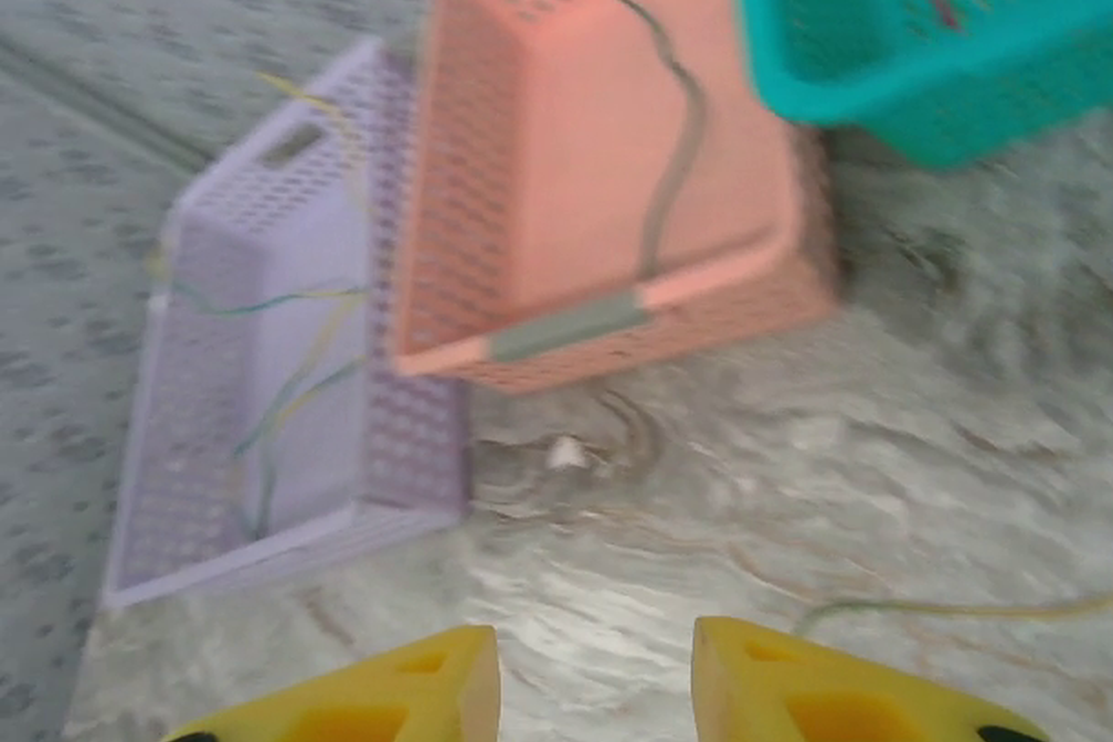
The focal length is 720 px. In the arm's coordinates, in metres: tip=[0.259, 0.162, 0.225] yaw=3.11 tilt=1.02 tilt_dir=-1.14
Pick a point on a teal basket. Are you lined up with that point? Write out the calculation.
Teal basket: at (956, 50)
Going straight down, the gripper lands at: (947, 681)
Error right in the picture ≈ 0.060 m
Error up in the picture ≈ 0.165 m
Picture right, in the arm's axes = (cos(yaw), sin(yaw)) = (cos(3.11), sin(3.11)) = (-1.000, 0.032)
Picture up, in the arm's axes = (-sin(yaw), cos(yaw)) = (-0.032, -1.000)
Move = error right · picture right + error up · picture up = 0.060 · (-1.000, 0.032) + 0.165 · (-0.032, -1.000) = (-0.065, -0.163) m
Goal = tip + move = (0.259, 0.162) + (-0.065, -0.163) = (0.194, -0.001) m
Length of the move = √((-0.065)² + (-0.163)²) = 0.175 m
Lined up (within 0.02 m)? 0.175 ≥ 0.02, so no
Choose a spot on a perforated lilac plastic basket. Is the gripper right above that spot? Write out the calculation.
Perforated lilac plastic basket: at (371, 466)
Going straight down, the gripper lands at: (947, 681)
Error right in the picture ≈ -0.226 m
Error up in the picture ≈ 0.104 m
Picture right, in the arm's axes = (cos(yaw), sin(yaw)) = (cos(3.11), sin(3.11)) = (-1.000, 0.032)
Picture up, in the arm's axes = (-sin(yaw), cos(yaw)) = (-0.032, -1.000)
Move = error right · picture right + error up · picture up = -0.226 · (-1.000, 0.032) + 0.104 · (-0.032, -1.000) = (0.223, -0.111) m
Goal = tip + move = (0.259, 0.162) + (0.223, -0.111) = (0.482, 0.051) m
Length of the move = √(0.223² + (-0.111)²) = 0.249 m
Lined up (within 0.02 m)? 0.249 ≥ 0.02, so no
